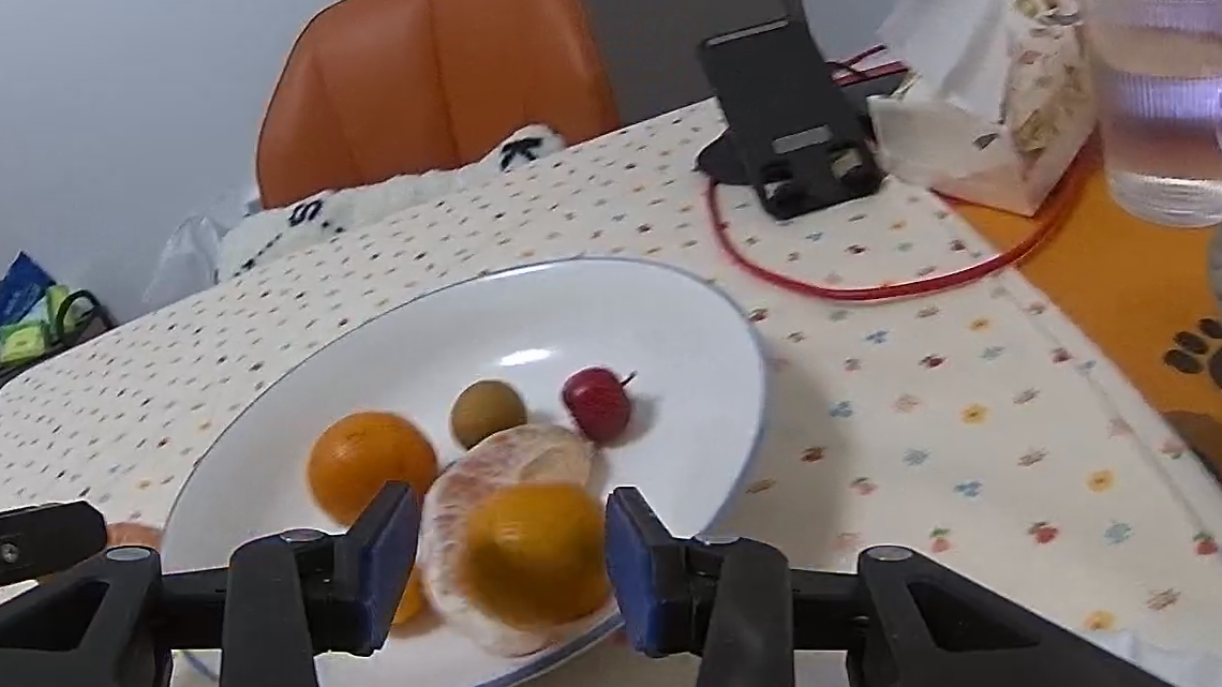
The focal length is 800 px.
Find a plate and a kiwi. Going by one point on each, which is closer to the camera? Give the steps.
Plate: pixel (528, 325), depth ≈ 31.6 cm
Kiwi: pixel (487, 407), depth ≈ 27.4 cm
Depths: 27.4 < 31.6
Closer: kiwi
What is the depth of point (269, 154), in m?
0.936
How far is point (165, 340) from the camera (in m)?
0.549
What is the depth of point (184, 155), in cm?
178.5
